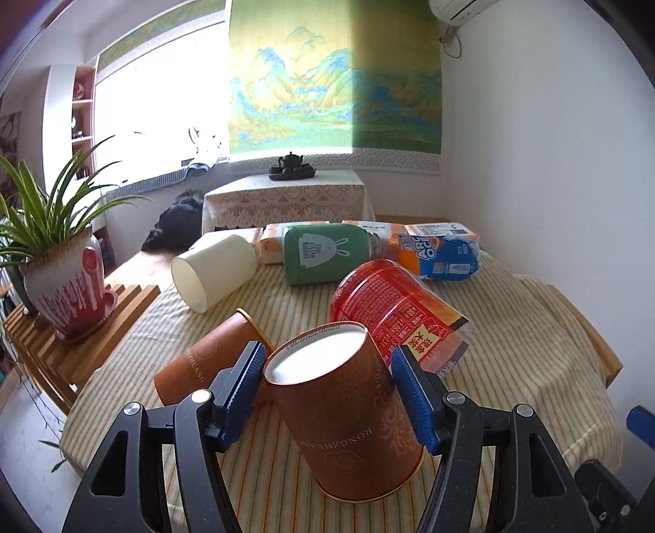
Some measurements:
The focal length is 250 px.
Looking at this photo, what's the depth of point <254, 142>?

146.8 centimeters

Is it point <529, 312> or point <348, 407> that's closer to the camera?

Point <348, 407>

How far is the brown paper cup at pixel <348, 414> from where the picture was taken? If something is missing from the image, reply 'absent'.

9.0 centimeters

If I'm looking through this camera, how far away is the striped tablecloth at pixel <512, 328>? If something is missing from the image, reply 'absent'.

23.6 centimeters

